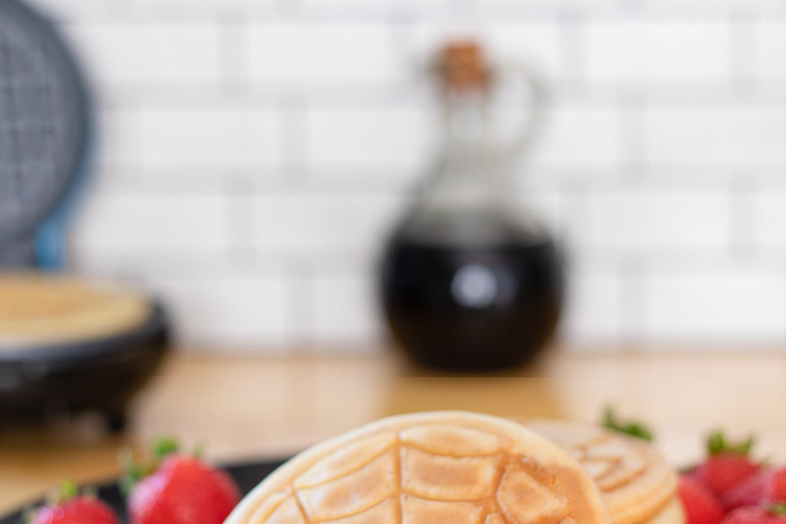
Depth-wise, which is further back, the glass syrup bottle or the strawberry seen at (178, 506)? the glass syrup bottle
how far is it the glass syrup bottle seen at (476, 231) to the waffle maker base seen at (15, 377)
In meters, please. about 0.229 metres
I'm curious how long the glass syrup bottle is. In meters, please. about 0.144 metres
